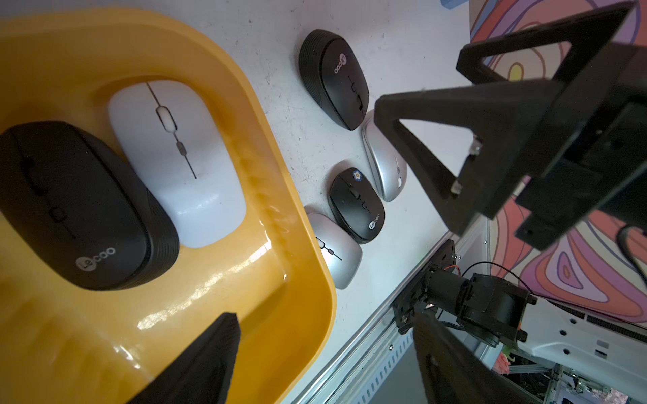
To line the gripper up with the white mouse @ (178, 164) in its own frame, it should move 3.7 inches to the left and 1.6 inches up.
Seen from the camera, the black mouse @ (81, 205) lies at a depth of 4.8 inches.
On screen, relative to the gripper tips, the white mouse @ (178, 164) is higher.
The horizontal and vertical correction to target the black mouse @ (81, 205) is 5.1 inches to the left and 1.2 inches up.
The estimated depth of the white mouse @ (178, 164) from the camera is 5.8 inches.
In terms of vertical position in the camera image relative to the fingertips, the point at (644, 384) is further down.
